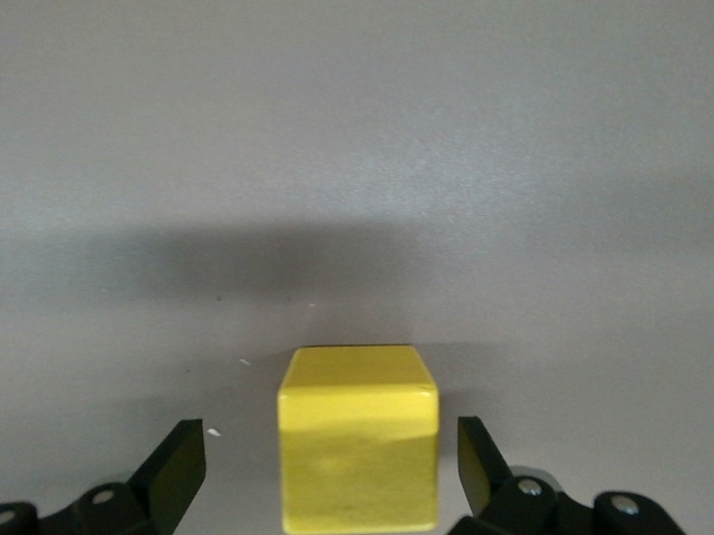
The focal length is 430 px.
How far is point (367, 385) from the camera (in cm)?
13.7
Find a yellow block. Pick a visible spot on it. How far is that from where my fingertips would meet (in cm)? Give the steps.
Where the fingertips would meet: pixel (331, 426), depth: about 16.4 cm
Yellow block: pixel (358, 406), depth: about 13.2 cm
Forward = object depth - fingertip depth = 13.2 - 16.4 = -3.2 cm
Right of the fingertips: about 1.0 cm
Down from the fingertips: about -1.8 cm
Distance = sqrt(forward^2 + right^2 + down^2) = sqrt((-3.2)^2 + 1.0^2 + (-1.8)^2) = 3.8 cm
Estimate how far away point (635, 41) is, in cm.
16.7
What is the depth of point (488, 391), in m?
0.18
